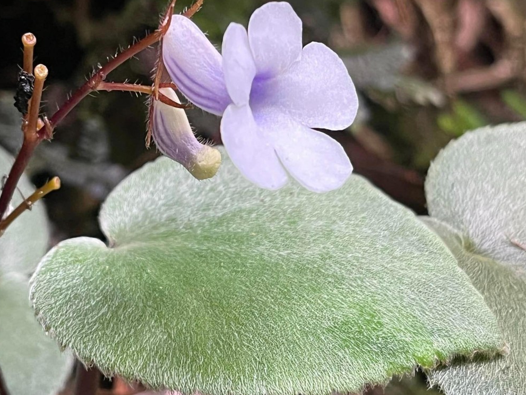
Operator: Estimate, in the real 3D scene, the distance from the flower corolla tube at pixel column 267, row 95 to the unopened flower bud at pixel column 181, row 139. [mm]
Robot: 8 mm
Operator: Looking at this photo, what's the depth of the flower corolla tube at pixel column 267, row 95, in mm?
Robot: 67 mm
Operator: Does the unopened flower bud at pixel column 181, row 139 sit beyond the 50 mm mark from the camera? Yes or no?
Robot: Yes
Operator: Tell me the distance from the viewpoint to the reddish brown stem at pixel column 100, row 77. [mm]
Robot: 67 mm
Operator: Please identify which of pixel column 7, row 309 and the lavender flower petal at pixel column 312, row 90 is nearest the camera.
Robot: The lavender flower petal at pixel column 312, row 90
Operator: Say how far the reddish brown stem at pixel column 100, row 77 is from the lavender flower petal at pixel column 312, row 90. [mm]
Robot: 17 mm
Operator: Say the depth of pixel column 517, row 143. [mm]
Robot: 89 mm
